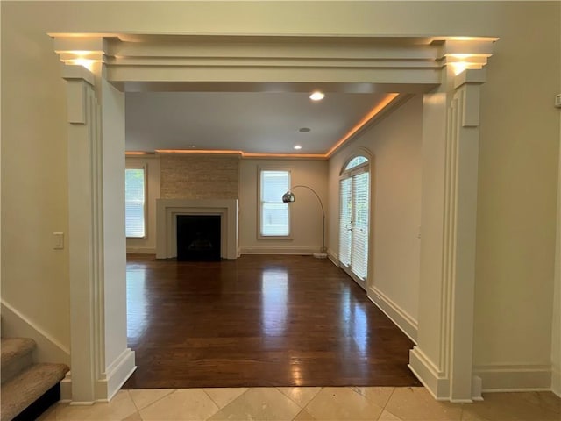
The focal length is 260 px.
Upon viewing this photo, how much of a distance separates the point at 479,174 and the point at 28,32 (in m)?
3.21

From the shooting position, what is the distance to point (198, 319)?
3.02 meters

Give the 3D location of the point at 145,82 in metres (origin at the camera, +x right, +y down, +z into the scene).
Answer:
(-0.95, -0.89, 1.85)

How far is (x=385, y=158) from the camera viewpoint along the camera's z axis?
341 centimetres

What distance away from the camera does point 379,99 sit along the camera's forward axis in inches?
121

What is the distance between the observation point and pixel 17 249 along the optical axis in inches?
70.6

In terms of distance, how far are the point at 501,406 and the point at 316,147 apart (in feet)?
16.1

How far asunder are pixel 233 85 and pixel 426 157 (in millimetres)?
1549

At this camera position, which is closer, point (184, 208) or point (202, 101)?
point (202, 101)

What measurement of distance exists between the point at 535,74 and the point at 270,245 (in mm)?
5794

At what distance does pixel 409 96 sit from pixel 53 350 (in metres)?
3.73

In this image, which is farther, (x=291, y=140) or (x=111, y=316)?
(x=291, y=140)

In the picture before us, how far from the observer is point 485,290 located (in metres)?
1.85

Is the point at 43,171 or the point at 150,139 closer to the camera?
the point at 43,171

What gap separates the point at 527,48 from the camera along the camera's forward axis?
5.92 ft

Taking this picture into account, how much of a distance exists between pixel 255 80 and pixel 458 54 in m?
1.39

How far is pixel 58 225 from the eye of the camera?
5.89 ft

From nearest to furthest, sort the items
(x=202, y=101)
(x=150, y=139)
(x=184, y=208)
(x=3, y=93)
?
1. (x=3, y=93)
2. (x=202, y=101)
3. (x=150, y=139)
4. (x=184, y=208)

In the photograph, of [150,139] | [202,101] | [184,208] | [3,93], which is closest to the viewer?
[3,93]

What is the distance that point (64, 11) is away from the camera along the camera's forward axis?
5.76ft

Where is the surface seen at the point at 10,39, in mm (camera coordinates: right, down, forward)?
(-1801, -1139, 1759)

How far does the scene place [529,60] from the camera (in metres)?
1.81

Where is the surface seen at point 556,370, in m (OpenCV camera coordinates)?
(1.95, 1.13, 1.87)
